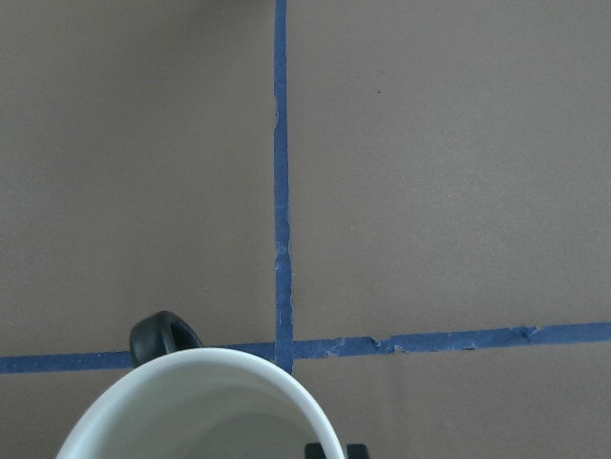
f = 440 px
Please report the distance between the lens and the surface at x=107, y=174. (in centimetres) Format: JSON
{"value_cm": 32.2}
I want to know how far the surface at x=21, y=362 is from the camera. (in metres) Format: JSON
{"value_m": 0.261}
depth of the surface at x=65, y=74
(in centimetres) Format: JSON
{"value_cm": 38.1}
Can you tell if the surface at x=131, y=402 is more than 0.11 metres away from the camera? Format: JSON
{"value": true}
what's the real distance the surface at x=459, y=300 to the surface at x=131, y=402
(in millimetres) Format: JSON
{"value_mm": 176}
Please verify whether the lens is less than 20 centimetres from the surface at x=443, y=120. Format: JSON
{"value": false}
